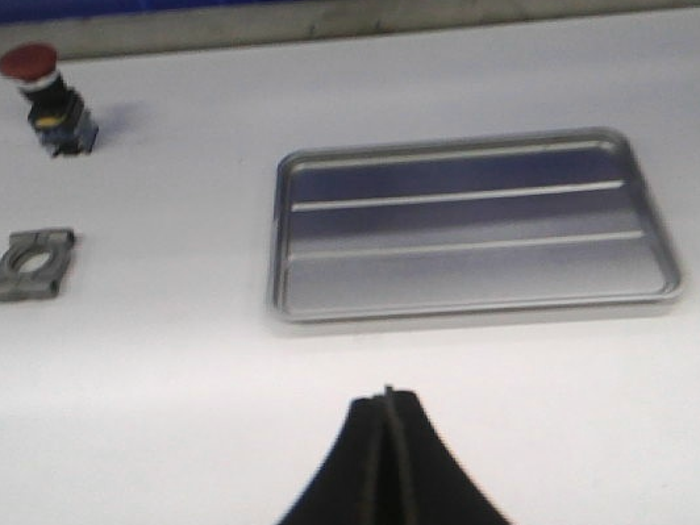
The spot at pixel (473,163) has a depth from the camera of 44.0 cm.
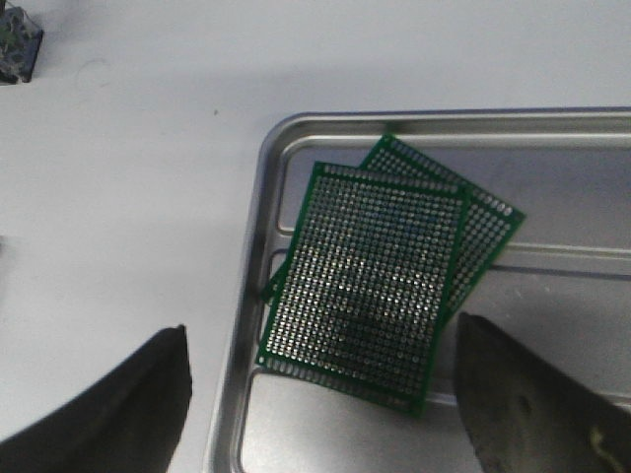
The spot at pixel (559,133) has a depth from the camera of 17.4 cm.
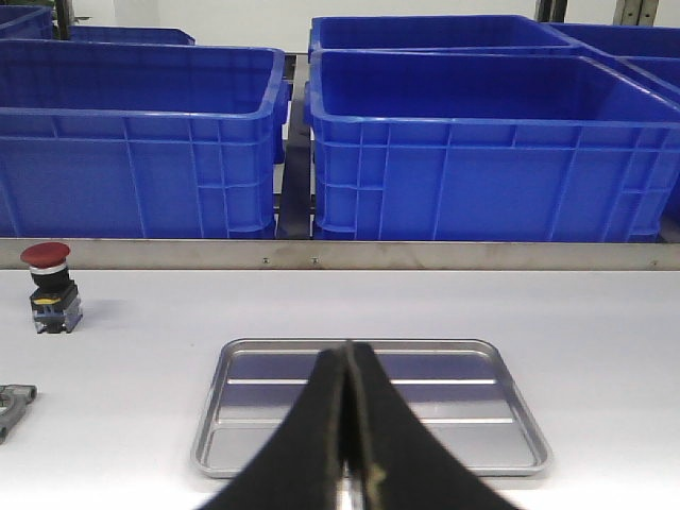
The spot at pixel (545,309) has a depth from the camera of 53.9 cm.
